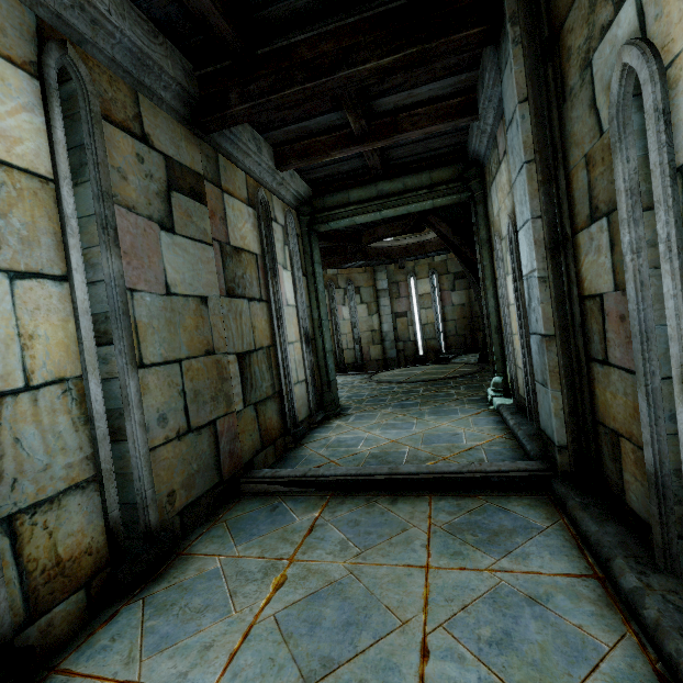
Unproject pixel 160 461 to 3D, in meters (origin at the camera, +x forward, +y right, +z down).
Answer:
(2.80, -1.43, 0.95)

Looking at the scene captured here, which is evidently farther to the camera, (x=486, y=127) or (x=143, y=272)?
(x=486, y=127)

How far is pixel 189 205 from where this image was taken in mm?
3505

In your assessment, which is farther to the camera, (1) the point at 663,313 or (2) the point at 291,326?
(2) the point at 291,326

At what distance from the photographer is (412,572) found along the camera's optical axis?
2204 mm

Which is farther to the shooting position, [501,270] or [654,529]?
[501,270]

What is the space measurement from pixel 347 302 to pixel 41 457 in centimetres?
1306

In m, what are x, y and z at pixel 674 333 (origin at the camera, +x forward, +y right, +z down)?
(1.48, 1.41, -0.04)

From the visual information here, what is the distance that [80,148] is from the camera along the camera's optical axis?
249 centimetres

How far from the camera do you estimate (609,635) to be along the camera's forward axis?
163cm

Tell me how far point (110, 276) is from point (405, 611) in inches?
113

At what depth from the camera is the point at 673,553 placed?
1751mm

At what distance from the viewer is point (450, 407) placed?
6.09 m

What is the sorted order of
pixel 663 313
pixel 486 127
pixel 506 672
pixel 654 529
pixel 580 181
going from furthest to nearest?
pixel 486 127 > pixel 580 181 > pixel 654 529 > pixel 663 313 > pixel 506 672

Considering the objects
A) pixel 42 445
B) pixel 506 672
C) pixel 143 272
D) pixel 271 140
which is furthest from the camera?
pixel 271 140

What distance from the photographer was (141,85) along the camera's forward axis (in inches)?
120

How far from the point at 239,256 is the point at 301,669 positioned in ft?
12.7

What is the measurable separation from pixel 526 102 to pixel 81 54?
3323mm

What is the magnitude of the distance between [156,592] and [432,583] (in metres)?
1.79

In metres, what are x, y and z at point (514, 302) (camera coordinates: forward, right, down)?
(4.40, 2.17, -0.49)

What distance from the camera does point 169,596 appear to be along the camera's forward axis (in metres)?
2.27

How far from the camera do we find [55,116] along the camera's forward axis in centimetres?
225

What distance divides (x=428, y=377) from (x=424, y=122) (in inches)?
256
